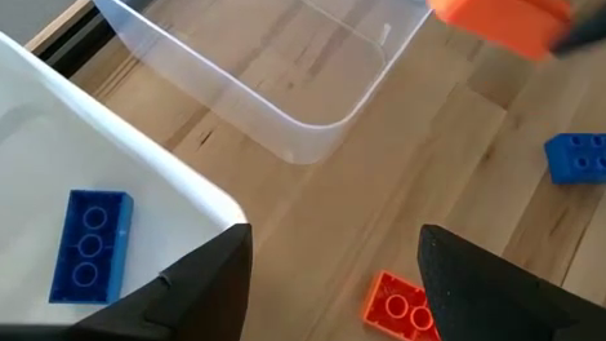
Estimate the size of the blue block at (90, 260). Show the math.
Physical span ~ 6.4 cm
Endpoints: (84, 303), (100, 191)
Apparent span = sqrt((100 - 84)**2 + (303 - 191)**2) = 113 px
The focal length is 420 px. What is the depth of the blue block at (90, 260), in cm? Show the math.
Distance from the camera = focal length * physical span / apparent span = 420 * 6.4 / 113 = 23.8 cm
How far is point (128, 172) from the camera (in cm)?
27.5
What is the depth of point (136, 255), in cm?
25.9
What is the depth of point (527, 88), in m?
0.326
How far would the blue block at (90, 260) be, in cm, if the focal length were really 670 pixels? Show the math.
Distance from the camera = focal length * physical span / apparent span = 670 * 6.4 / 113 = 37.9 cm
